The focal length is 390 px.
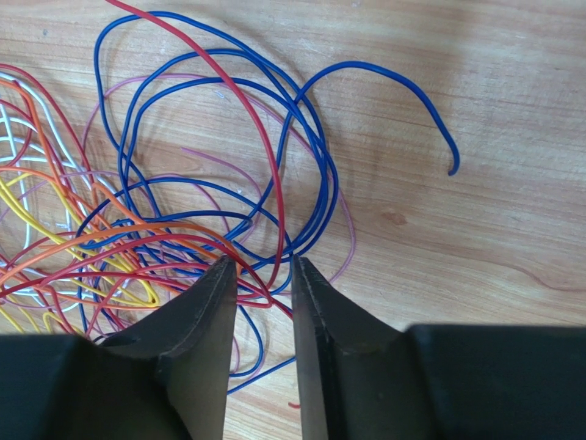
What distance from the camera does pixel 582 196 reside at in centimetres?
13.2

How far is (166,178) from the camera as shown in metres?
0.171

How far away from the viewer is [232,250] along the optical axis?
0.584ft

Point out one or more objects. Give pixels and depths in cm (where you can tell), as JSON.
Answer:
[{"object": "wood-grain table", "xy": [520, 138], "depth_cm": 12.9}, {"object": "cables", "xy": [153, 229]}]

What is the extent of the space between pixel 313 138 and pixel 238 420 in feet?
0.615

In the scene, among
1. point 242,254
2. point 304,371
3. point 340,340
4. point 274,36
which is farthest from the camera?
point 242,254

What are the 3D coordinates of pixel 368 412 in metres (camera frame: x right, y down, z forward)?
(0.009, 0.024, 0.049)

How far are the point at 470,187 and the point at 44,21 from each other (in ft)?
0.595

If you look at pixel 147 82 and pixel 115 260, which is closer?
pixel 147 82

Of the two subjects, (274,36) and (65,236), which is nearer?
(274,36)

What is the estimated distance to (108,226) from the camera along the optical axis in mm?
194

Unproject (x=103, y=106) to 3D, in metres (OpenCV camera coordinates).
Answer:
(-0.082, -0.049, 0.164)

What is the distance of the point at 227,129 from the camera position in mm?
155

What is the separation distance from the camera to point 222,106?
152 mm

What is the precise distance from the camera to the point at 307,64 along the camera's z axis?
13.6 centimetres

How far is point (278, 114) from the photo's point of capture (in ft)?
0.482

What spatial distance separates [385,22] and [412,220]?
0.069 metres

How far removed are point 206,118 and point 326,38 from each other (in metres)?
0.056
